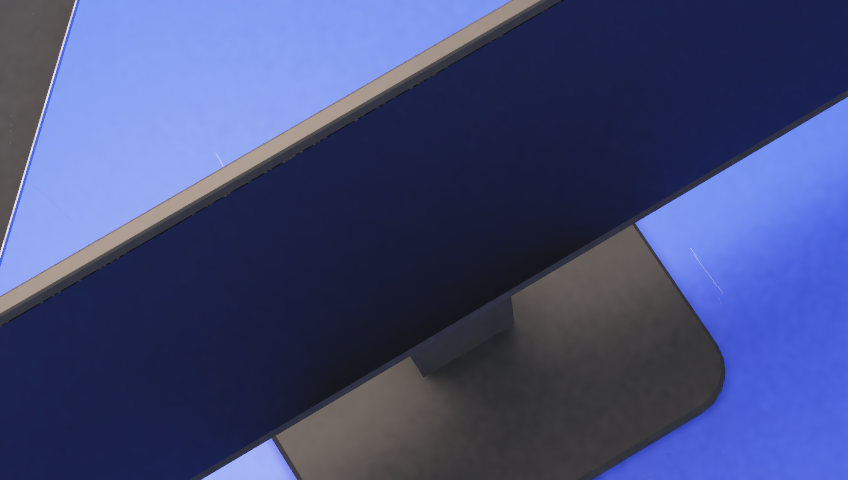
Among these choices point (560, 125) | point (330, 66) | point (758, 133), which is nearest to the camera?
point (560, 125)

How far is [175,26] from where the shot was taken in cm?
184.7

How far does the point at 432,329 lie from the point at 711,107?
0.18 metres

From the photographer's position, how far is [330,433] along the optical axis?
1749mm

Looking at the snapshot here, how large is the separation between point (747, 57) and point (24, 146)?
3.207 ft

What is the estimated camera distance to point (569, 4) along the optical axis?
55.99 inches

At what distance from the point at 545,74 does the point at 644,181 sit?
198 mm

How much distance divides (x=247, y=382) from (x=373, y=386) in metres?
0.18

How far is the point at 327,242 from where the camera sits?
1498 millimetres

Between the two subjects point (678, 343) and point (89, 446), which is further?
point (678, 343)

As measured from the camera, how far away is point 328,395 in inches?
65.66

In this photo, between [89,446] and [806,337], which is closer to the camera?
[89,446]

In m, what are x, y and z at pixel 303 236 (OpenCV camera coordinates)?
(-0.052, -0.002, 1.477)

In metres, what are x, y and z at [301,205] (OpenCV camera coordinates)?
(-0.052, -0.015, 1.446)

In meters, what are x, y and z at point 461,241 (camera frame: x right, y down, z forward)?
(0.017, 0.001, 1.589)

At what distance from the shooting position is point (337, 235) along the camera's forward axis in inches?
58.96

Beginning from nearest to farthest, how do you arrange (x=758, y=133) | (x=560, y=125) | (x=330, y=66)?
(x=560, y=125) < (x=758, y=133) < (x=330, y=66)

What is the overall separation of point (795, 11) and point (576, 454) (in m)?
0.28

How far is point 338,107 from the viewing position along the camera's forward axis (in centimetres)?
139.5

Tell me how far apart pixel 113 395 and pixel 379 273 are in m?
0.14

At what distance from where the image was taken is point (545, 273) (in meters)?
1.69

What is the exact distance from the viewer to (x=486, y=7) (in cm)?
183.9

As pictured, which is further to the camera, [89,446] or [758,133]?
[758,133]
